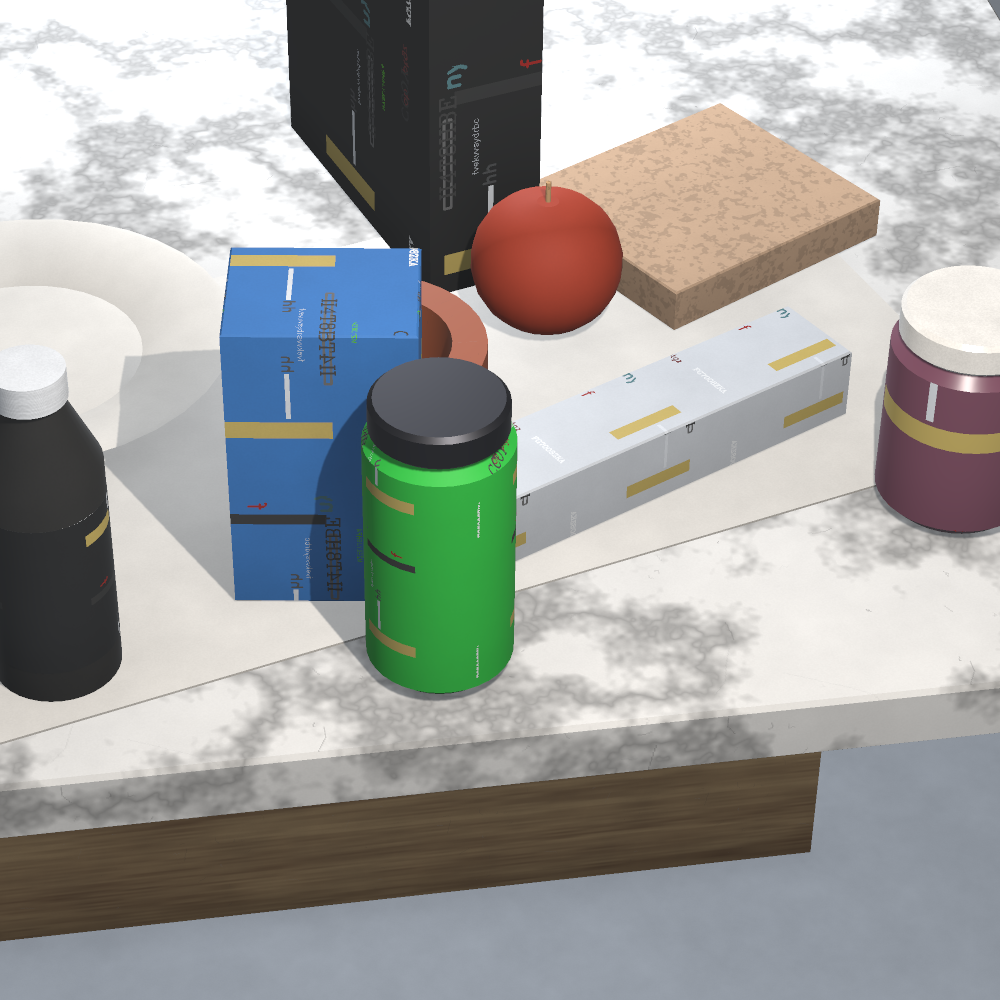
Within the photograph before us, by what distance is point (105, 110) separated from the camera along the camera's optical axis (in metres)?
1.51

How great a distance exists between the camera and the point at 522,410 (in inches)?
51.33

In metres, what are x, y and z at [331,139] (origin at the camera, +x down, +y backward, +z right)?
(-0.180, -1.441, -0.084)

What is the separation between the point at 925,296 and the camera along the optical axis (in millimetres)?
1203

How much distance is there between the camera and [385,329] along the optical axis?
111.8cm

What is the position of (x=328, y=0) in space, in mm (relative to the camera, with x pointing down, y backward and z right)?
(-241, -1391, -83)

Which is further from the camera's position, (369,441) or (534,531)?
(534,531)

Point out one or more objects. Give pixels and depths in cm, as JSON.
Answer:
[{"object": "jar", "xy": [439, 524], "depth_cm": 109.2}, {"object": "bottle", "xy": [52, 537], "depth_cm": 109.7}]

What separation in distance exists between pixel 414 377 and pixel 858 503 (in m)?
0.25

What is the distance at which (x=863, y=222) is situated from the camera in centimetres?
140.6

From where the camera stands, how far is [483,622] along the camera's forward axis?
44.51 inches

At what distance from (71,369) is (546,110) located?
12.88 inches

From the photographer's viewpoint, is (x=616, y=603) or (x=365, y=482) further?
(x=616, y=603)

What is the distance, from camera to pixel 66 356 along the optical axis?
132.6cm

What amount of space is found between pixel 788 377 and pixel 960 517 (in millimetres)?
101

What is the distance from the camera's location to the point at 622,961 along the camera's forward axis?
219.1 cm

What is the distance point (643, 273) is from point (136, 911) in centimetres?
100.8

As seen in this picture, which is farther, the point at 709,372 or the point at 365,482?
the point at 709,372
